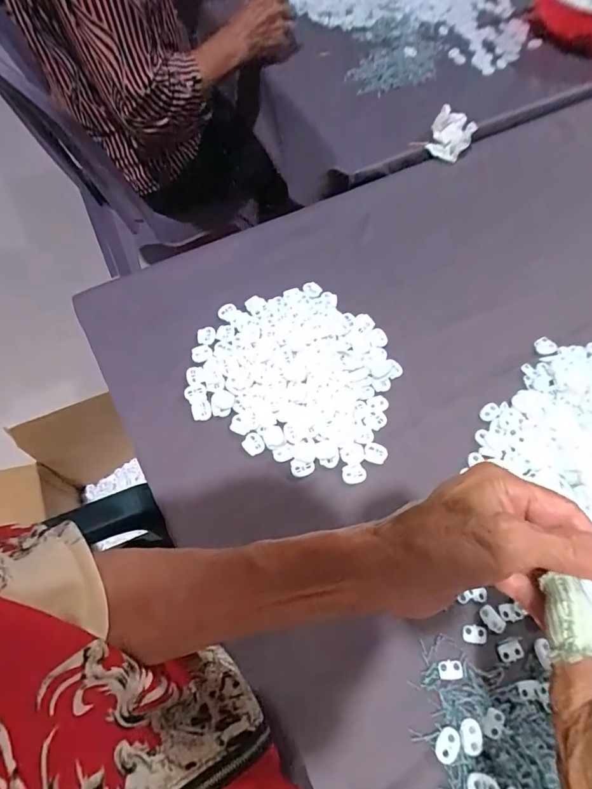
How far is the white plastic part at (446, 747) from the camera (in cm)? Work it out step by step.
Edge pixels: (452, 727), (442, 764)
Physical size: about 2.8 cm
Size in the image = sqrt((452 - 442)^2 + (764 - 727)^2) = 38 px
Focal length: about 440 px
Distance = focal length * physical size / size in the image = 440 * 2.8 / 38 = 32.4 cm
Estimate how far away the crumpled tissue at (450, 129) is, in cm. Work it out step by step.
Edge pixels: (463, 113), (437, 158)
Physical size: about 7.3 cm
Size in the image = sqrt((463 - 437)^2 + (158 - 113)^2) = 52 px
Distance = focal length * physical size / size in the image = 440 * 7.3 / 52 = 61.8 cm
